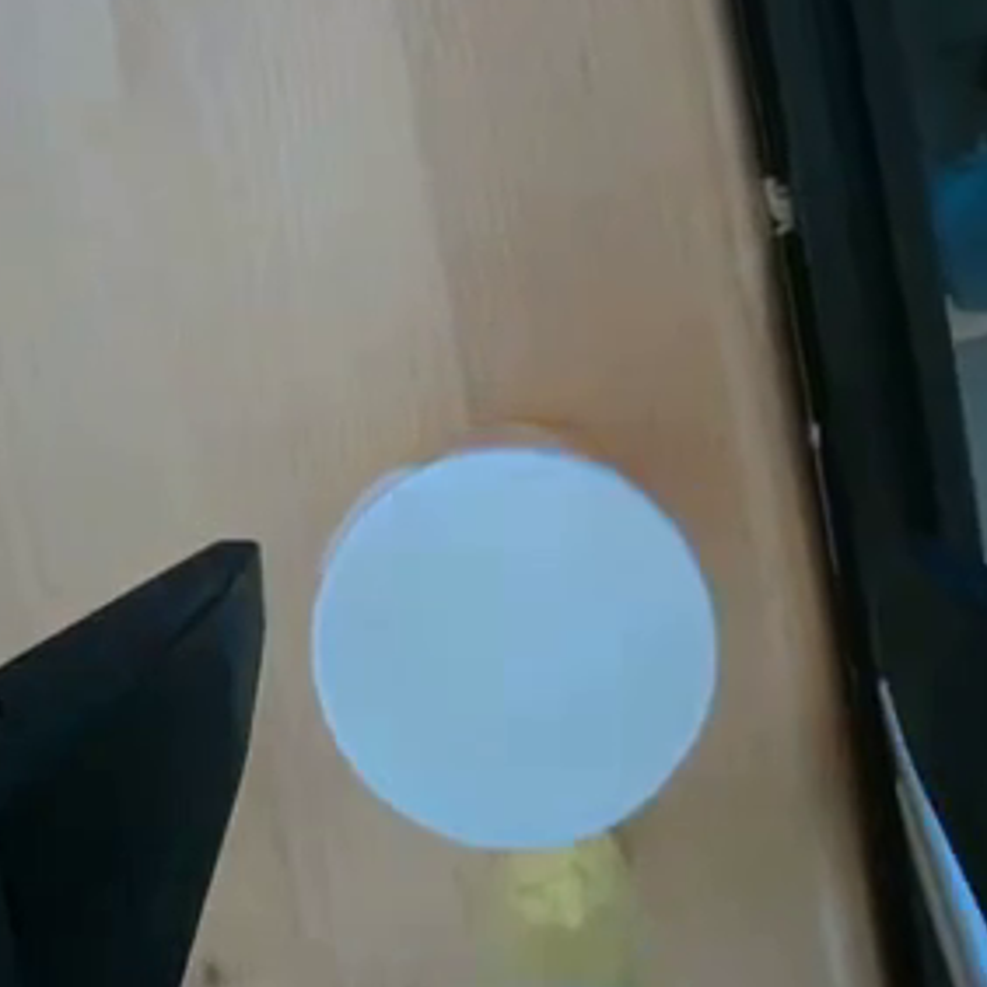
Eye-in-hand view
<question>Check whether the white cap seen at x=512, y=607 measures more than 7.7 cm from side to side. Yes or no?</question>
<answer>No</answer>
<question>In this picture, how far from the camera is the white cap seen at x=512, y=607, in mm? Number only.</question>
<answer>128</answer>
